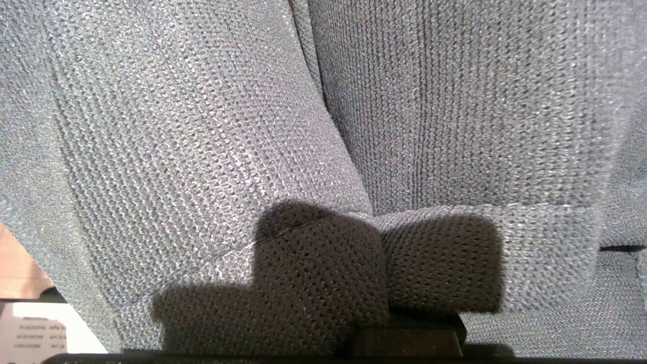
What's the z-distance of the spot at [84, 341] from the camera? (Unit: centimeters) Tell me briefly.
=> I'd say 36.7 centimetres.
Find the depth of the spot at [21, 326]. (Unit: centimeters) Tell me briefly.
=> The depth is 37.2 centimetres.
Depth to the spot at [55, 321], please. (Unit: centimeters) Tell me briefly.
=> 37.4 centimetres from the camera.
How far away from the viewer does the spot at [43, 316] sit? (Unit: centimeters) Tell me briefly.
=> 37.5 centimetres from the camera.
distance camera the spot at [22, 312]
(Unit: centimeters) Tell me briefly.
=> I'd say 37.6 centimetres.
How much distance separates the camera from the spot at [17, 311]? (Unit: centimeters) Tell me briefly.
=> Somewhere near 37.6 centimetres.
